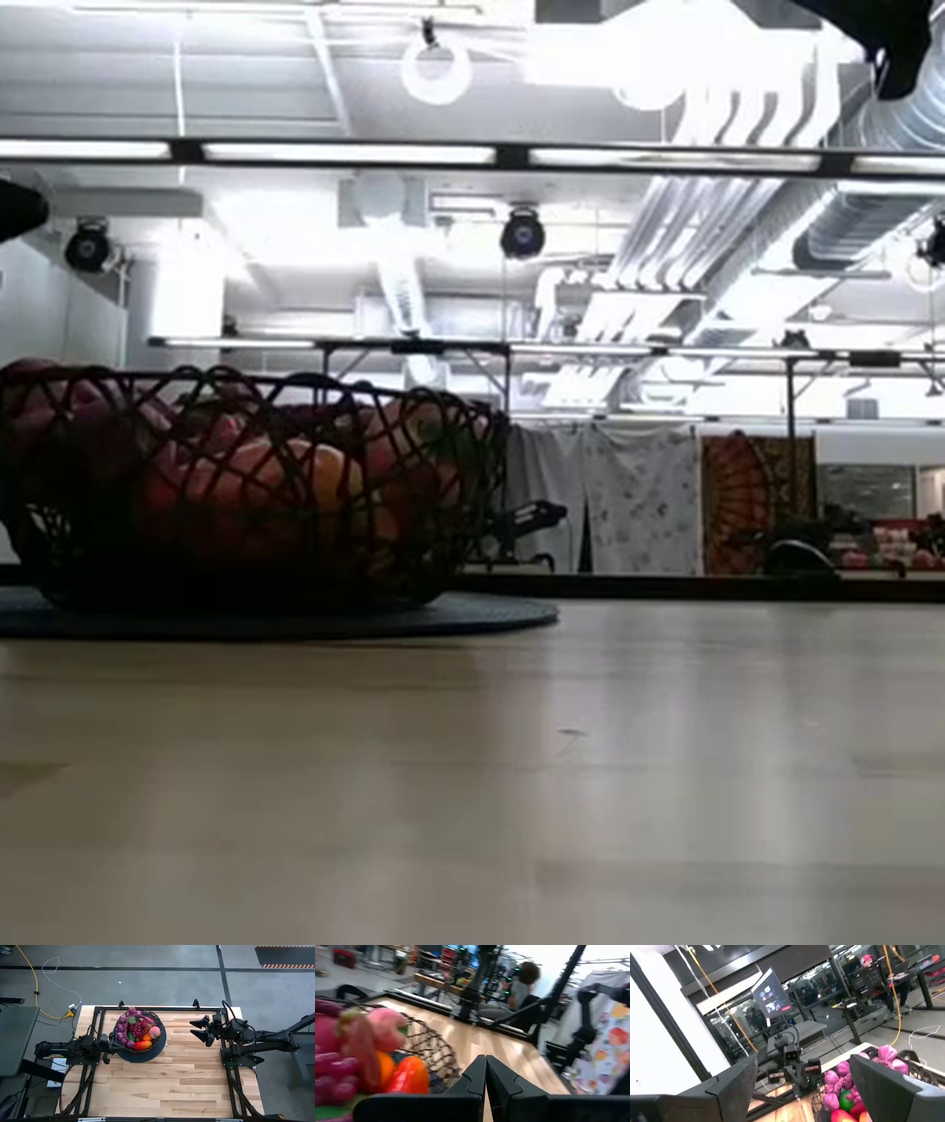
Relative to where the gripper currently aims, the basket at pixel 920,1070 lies 0.32 metres to the right and 0.18 metres down.
